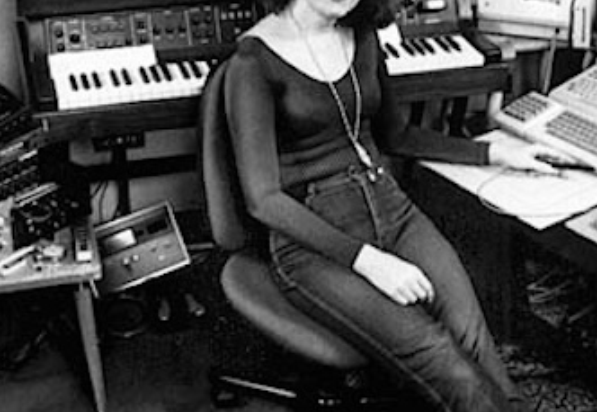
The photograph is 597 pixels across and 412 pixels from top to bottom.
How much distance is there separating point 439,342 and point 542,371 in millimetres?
890

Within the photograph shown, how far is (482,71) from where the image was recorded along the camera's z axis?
3.29 meters

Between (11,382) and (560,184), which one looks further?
(11,382)

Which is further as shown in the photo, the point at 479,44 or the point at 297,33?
the point at 479,44

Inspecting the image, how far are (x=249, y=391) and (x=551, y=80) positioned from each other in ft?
4.34

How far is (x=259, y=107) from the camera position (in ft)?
8.84

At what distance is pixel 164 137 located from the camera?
12.8 ft

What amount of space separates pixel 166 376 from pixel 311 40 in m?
1.10

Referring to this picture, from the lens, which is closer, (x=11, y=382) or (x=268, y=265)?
(x=268, y=265)

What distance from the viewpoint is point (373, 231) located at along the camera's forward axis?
114 inches

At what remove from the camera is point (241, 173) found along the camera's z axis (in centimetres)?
272

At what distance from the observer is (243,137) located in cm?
270

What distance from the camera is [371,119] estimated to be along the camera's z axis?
9.73 feet

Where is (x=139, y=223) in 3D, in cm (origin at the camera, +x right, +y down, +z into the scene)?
(-42, 5, 351)

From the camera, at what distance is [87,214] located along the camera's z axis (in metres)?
3.17

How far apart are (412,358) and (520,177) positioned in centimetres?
53

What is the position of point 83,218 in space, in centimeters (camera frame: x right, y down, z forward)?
(-51, 3, 316)

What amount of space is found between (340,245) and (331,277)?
0.09 m

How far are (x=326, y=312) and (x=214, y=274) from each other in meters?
1.20

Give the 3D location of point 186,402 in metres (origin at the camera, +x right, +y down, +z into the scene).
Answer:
(-0.28, 0.50, 3.36)

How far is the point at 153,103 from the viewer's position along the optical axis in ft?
9.97
